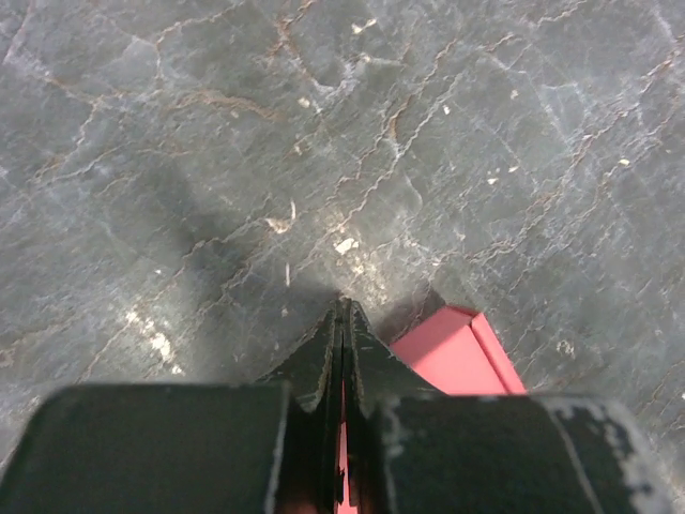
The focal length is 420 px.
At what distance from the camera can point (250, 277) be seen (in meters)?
0.143

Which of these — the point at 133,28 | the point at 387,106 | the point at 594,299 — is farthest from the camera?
the point at 594,299

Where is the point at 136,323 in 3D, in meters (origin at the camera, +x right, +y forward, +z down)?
(-0.069, 0.135, 0.021)

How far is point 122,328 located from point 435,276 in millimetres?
111

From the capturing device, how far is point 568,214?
17.7cm

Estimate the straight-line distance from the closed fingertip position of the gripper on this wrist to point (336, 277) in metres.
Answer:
0.013

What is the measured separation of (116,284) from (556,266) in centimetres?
16.9

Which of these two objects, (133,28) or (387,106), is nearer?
(133,28)

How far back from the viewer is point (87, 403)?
0.033 m

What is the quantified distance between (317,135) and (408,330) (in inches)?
3.14

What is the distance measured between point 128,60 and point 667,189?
8.82 inches

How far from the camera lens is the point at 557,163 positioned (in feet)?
0.565

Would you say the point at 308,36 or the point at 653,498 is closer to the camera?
the point at 653,498

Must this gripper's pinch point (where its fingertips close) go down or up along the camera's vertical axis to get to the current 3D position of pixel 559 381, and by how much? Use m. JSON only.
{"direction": "down", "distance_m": 0.036}

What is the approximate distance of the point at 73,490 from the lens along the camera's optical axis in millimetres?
29

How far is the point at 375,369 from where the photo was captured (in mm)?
88

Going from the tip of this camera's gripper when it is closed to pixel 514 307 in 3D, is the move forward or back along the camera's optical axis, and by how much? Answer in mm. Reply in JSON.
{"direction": "forward", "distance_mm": 26}

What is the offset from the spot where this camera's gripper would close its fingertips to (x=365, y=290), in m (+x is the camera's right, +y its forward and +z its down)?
(0.008, 0.006, -0.007)

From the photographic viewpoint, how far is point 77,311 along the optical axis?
129 mm

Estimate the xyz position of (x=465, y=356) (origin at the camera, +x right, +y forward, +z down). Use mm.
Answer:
(40, 144, 34)

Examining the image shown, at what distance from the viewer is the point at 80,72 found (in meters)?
0.122

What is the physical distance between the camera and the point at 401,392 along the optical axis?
0.254 ft

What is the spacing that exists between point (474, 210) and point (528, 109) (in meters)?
0.046

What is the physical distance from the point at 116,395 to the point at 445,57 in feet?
0.511

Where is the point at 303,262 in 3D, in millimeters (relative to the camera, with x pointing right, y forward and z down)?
(-16, 148, 2)

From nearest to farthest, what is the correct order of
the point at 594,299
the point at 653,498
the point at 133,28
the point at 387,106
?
the point at 653,498, the point at 133,28, the point at 387,106, the point at 594,299

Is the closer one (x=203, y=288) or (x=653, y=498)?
(x=653, y=498)
